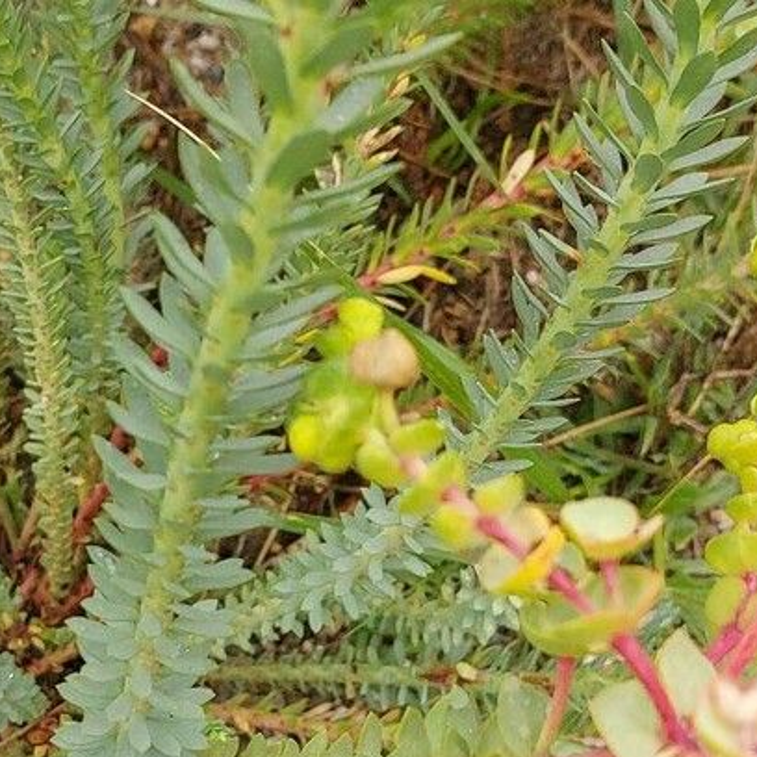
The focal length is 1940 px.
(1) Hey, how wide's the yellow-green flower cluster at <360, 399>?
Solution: 1.6 cm.
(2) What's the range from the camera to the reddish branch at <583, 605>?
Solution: 17.7 cm.
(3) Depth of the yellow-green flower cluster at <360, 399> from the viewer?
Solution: 17.2 cm.
